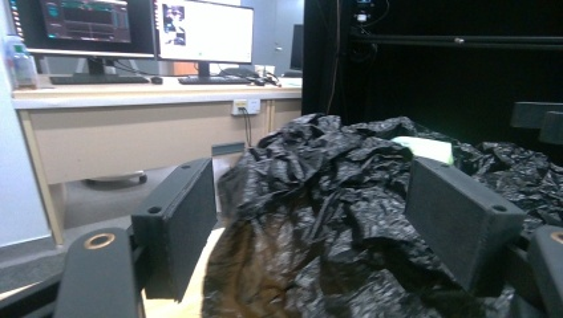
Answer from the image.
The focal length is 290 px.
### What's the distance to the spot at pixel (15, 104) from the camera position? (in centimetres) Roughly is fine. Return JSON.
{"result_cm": 110}

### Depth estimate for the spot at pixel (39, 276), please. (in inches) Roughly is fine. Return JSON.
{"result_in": 47}

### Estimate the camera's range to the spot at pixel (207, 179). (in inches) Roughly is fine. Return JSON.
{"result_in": 4}

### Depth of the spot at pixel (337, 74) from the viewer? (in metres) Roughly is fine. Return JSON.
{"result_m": 1.49}

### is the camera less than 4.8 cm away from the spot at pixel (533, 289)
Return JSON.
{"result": false}

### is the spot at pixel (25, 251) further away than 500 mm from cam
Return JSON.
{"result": true}

